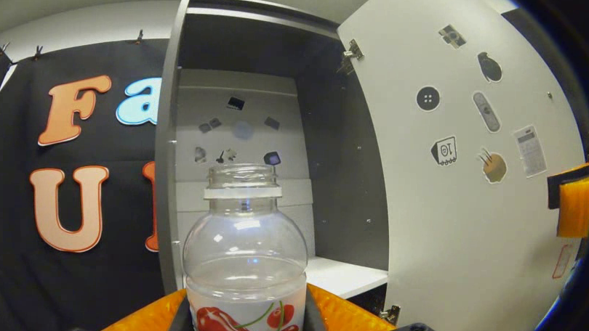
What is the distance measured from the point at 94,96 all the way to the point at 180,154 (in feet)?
1.652

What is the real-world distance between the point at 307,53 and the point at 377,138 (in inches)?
12.84

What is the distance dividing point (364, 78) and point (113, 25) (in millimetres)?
1189

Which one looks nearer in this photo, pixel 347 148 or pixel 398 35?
pixel 398 35

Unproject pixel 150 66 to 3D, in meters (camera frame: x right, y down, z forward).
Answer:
(-0.535, -0.466, 0.713)

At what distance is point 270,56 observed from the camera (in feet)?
1.843

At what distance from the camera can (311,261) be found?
527 mm

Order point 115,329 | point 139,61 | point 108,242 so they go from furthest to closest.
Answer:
point 139,61 > point 108,242 > point 115,329

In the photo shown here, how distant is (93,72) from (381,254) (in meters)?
1.140

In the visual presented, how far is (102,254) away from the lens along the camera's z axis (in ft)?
1.466

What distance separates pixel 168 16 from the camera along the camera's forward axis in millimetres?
837

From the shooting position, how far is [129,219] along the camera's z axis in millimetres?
514

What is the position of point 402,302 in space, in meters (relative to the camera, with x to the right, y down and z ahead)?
(0.200, 0.250, 0.300)

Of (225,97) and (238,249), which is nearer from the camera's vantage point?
(238,249)

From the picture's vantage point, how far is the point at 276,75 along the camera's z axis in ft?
2.258

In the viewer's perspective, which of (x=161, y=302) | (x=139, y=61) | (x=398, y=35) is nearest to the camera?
(x=161, y=302)

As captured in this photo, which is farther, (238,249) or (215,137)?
(215,137)

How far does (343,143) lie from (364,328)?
18.24 inches

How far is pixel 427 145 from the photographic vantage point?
314mm

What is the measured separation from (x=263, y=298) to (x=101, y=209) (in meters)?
0.671

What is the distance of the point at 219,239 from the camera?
94 mm

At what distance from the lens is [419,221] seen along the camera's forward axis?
316 mm

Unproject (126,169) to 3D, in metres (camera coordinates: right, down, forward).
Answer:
(-0.487, 0.005, 0.551)
